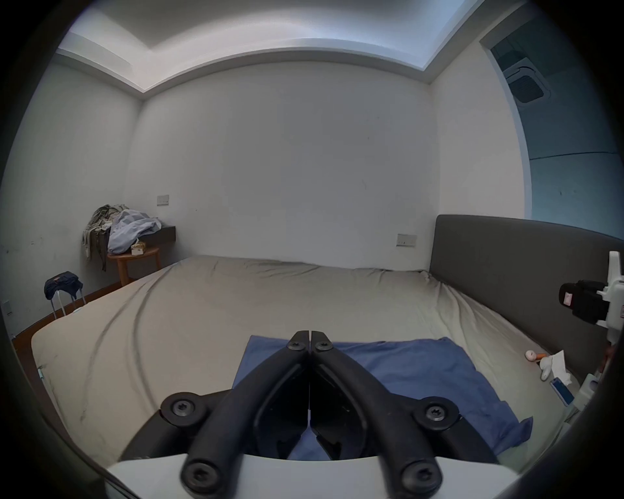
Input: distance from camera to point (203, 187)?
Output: Looks like 132 cm.
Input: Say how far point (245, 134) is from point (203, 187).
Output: Somewhere around 57 cm.
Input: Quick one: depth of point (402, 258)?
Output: Close to 139 cm.
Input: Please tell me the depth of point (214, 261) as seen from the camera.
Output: Roughly 127 cm from the viewpoint.
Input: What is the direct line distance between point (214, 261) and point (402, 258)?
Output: That's roughly 148 cm.
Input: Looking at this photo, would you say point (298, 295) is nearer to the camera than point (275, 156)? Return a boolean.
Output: true
